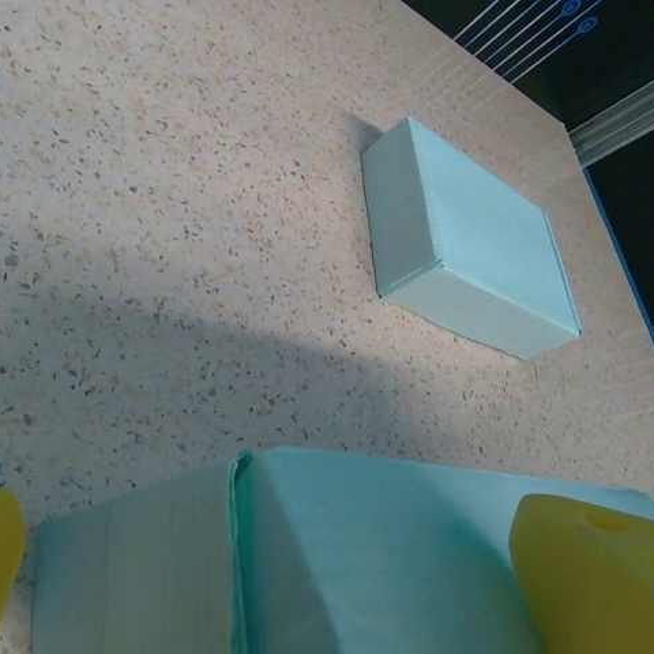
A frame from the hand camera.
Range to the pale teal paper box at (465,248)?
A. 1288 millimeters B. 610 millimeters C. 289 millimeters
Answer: C
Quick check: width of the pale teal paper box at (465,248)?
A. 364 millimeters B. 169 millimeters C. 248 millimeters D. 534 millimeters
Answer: B
